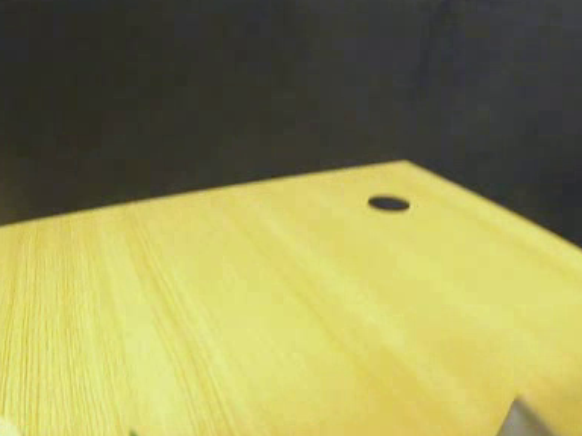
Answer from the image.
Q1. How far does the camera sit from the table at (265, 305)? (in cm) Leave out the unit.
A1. 41.5

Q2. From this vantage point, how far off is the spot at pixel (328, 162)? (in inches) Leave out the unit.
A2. 27.3

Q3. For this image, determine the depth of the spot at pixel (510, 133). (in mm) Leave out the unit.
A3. 820

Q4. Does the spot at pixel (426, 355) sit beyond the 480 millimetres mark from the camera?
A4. No

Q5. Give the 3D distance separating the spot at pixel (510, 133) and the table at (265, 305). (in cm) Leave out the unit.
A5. 64.6

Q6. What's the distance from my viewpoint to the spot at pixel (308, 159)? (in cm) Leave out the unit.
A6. 67.7

